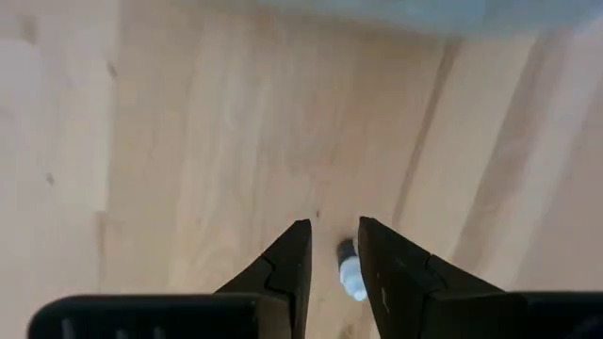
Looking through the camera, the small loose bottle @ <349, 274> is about 176 millimetres away.
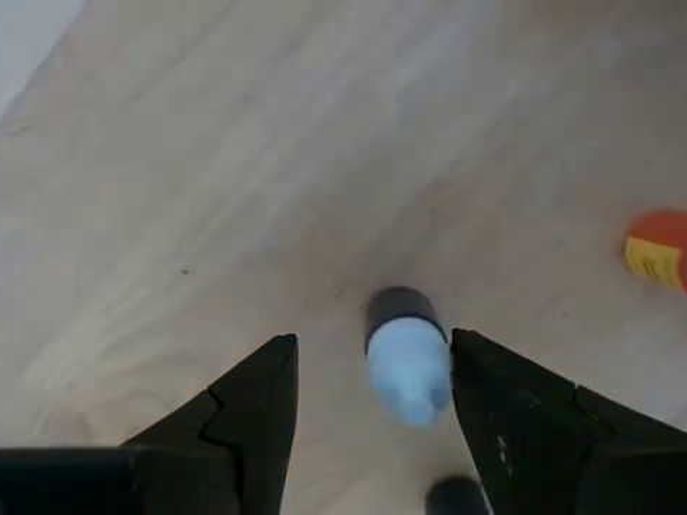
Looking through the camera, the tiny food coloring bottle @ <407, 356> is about 88 millimetres away.
